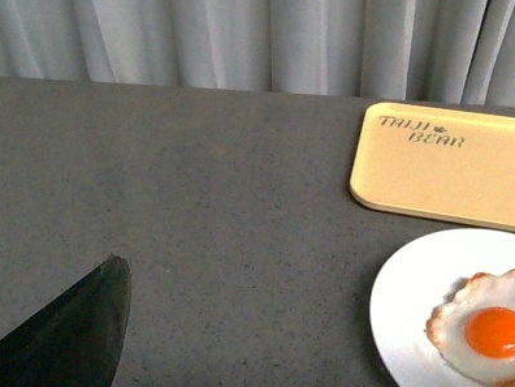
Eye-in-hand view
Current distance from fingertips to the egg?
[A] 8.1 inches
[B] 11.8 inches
[B] 11.8 inches
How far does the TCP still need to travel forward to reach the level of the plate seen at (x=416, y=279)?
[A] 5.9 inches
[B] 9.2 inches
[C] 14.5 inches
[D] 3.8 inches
[B] 9.2 inches
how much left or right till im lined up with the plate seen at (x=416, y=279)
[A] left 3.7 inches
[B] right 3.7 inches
[B] right 3.7 inches
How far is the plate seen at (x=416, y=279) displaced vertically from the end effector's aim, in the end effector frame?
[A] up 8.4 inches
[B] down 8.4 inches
[B] down 8.4 inches
